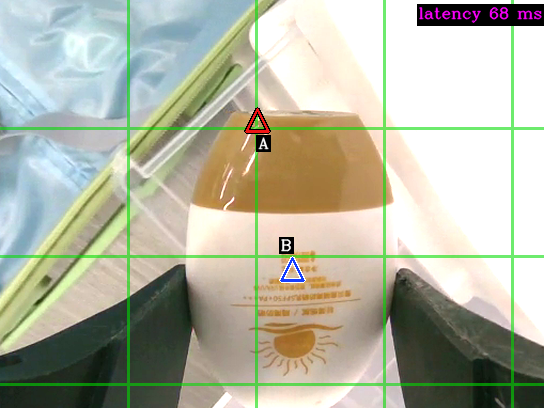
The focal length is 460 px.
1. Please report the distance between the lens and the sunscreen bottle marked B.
11.7 centimeters
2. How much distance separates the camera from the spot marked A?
12.2 centimeters
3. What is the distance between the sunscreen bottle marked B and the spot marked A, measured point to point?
4.0 centimeters
